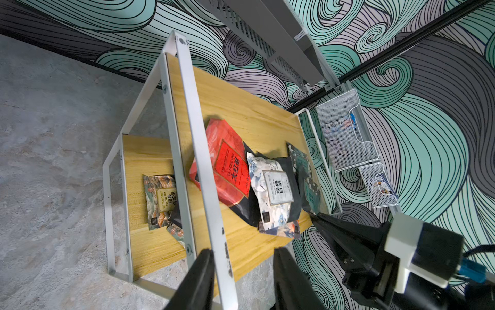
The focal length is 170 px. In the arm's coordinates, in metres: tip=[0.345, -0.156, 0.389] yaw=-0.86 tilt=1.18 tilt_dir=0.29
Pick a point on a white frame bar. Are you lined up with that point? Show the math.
White frame bar: pixel (204, 171)
Spot straight below the gripper: (218, 258)
Error right in the image: about -0.019 m
Error up in the image: about 0.049 m
Image right, in the arm's axes = (cos(yaw), sin(yaw)) = (cos(-0.86), sin(-0.86)) = (0.652, -0.758)
Image up, in the arm's axes = (-sin(yaw), cos(yaw)) = (0.758, 0.652)
Move = error right * image right + error up * image up = -0.019 * (0.652, -0.758) + 0.049 * (0.758, 0.652) = (0.025, 0.046) m
Target = tip + move = (0.345, -0.156) + (0.025, 0.046) = (0.370, -0.110) m
Length of the move = sqrt(0.025^2 + 0.046^2) = 0.052 m
Lined up (within 0.02 m)? 0.052 >= 0.02, so no
